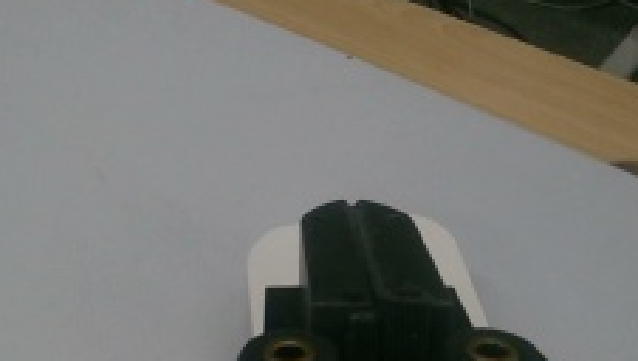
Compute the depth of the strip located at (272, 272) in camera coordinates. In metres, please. Close to 0.182 metres.
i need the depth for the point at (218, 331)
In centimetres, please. Somewhere near 20.2 centimetres.
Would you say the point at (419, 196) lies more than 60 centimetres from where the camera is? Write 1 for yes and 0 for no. 0
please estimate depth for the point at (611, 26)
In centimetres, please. About 162.0 centimetres.
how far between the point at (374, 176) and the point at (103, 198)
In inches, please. It's about 4.4 inches.
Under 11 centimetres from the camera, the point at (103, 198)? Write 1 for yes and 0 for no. 0
